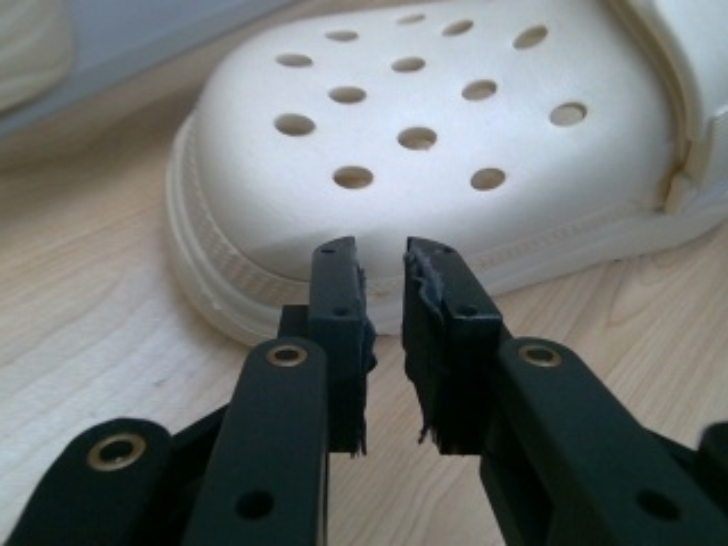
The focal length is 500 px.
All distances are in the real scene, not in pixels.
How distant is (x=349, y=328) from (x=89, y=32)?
17.5cm

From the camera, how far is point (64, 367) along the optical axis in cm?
13.9

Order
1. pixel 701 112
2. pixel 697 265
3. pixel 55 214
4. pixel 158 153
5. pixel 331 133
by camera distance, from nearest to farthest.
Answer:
pixel 331 133, pixel 701 112, pixel 55 214, pixel 158 153, pixel 697 265

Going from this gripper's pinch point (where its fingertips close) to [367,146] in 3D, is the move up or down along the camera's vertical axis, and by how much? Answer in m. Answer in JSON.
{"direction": "up", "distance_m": 0.029}

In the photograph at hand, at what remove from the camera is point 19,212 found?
152 mm

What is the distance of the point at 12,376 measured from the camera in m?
0.133

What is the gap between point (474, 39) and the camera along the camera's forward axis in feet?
0.431

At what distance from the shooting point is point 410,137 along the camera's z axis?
0.381 feet

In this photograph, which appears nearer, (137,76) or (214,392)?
(214,392)

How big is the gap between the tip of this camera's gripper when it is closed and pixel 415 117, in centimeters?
3.9

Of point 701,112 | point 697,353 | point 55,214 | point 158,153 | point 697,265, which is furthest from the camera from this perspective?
point 697,265

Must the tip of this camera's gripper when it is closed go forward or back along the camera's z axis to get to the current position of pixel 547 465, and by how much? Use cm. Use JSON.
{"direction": "back", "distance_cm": 5.7}

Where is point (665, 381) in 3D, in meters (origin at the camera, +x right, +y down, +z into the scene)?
(0.121, 0.044, 0.206)

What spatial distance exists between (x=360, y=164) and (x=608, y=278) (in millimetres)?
157

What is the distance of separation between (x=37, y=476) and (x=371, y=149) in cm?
12.2

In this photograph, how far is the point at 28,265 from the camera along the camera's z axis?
0.481 ft

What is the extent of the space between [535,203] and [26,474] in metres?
0.151

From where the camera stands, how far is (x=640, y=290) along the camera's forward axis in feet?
0.730

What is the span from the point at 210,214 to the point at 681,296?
0.213 metres

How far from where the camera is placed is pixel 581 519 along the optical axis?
1.92 inches

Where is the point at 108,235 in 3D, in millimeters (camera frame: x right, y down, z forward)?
(-85, -12, 158)

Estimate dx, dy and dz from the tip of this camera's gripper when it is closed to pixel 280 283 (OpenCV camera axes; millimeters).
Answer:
(-22, 0, 1)

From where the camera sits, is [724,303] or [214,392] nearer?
[214,392]

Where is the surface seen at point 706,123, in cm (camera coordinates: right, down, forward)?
(9.0, -3.9, 13.6)

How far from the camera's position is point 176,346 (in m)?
0.151

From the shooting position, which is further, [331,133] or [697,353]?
[697,353]

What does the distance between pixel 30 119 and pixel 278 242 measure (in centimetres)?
12.4
